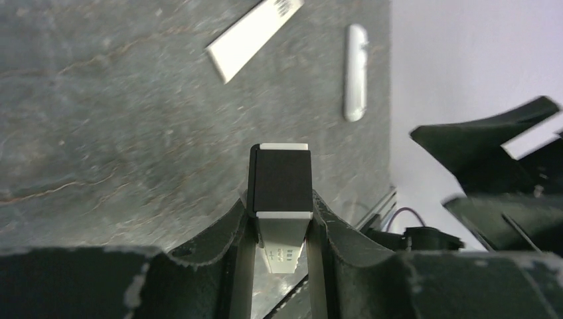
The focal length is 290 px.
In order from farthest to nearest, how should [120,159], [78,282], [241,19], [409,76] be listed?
[409,76]
[241,19]
[120,159]
[78,282]

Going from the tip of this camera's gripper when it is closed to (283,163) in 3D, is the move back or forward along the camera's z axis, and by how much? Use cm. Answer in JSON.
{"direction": "back", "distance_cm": 4.6}

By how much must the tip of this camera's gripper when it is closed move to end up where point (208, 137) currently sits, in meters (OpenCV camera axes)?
(-0.053, -0.035, 0.055)

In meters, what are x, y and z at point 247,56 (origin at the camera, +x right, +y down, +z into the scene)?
(-0.031, -0.084, 0.235)

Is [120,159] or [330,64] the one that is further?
[330,64]

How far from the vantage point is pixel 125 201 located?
155 millimetres

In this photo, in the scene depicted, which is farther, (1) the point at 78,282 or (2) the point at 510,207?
(2) the point at 510,207

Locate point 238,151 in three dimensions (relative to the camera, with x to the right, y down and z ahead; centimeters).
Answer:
(-3.8, -0.6, 23.3)

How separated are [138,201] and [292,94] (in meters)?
0.19

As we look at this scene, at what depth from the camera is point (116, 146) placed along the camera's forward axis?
150mm

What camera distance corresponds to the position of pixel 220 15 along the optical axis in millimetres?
209

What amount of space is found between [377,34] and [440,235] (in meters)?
0.40

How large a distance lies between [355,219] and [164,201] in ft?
1.28

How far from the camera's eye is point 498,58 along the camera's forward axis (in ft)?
2.08

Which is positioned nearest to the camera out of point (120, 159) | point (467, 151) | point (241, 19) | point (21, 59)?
point (21, 59)

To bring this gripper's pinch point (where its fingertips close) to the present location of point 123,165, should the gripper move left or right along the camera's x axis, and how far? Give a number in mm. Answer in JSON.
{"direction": "left", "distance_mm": 85}

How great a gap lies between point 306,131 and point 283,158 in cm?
23.0

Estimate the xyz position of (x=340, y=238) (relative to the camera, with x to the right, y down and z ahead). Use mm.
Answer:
(16, 23, 85)

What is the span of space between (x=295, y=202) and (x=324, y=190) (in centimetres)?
28.9

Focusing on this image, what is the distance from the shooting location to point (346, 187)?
1.489 ft

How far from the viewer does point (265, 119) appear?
0.857 feet

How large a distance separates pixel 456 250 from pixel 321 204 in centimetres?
43.8

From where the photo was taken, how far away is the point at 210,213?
20.9 centimetres

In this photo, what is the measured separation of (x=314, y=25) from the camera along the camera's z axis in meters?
0.34

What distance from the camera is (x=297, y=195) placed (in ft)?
0.33

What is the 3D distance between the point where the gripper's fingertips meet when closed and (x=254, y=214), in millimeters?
53

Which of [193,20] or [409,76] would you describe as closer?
[193,20]
